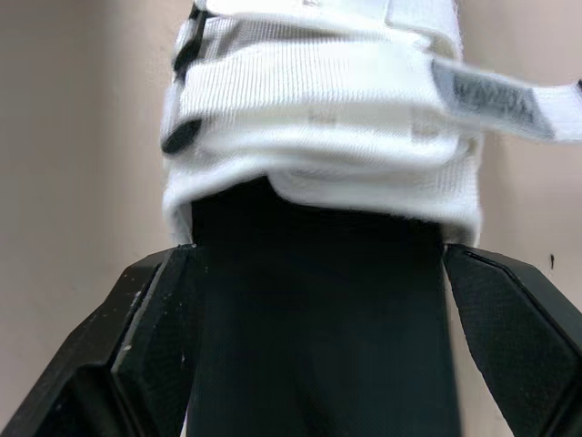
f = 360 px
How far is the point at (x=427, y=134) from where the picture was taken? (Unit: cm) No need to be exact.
8
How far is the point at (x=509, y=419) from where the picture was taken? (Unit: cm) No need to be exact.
7
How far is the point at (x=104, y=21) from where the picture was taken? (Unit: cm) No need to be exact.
18
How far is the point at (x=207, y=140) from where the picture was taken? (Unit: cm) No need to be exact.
8
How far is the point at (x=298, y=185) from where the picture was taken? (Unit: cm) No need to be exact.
9
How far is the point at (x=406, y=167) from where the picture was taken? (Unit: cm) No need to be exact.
8
